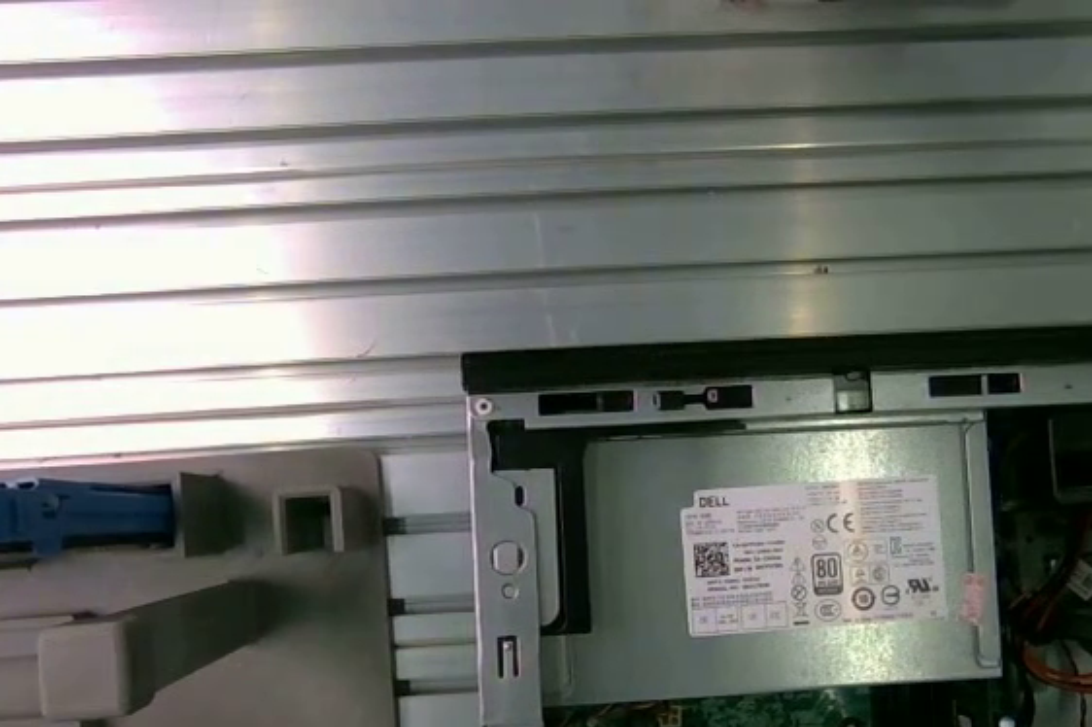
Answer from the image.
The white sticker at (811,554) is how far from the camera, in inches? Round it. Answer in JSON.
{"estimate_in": 9}
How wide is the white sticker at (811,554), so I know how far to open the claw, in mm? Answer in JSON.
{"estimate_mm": 41}
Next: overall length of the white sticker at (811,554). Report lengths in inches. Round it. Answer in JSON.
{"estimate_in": 3}
